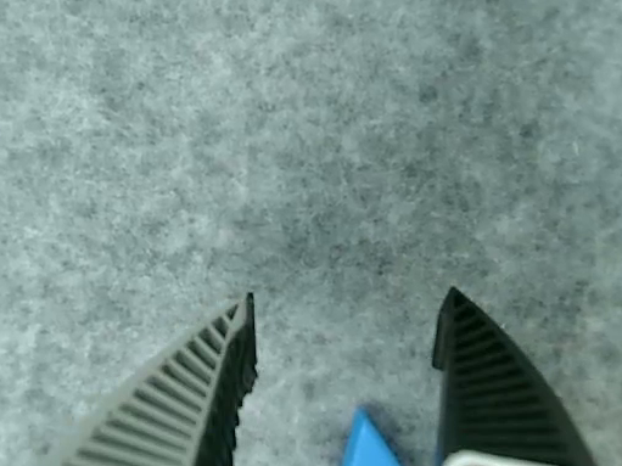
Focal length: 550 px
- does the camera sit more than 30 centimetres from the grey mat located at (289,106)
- no
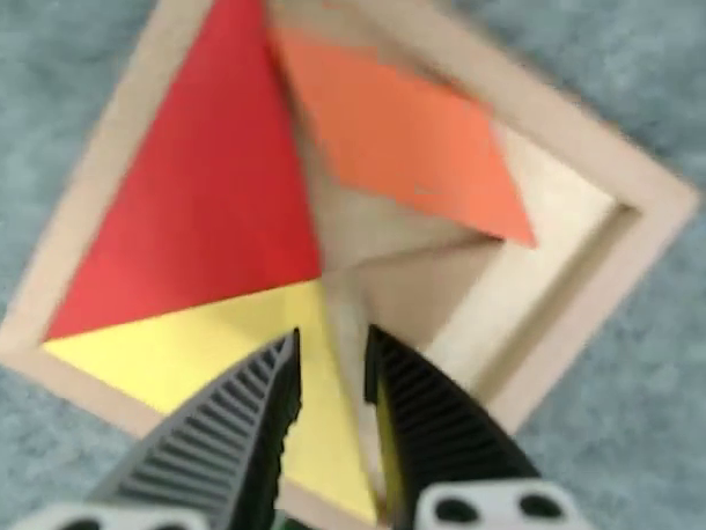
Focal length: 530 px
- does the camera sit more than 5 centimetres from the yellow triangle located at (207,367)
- yes
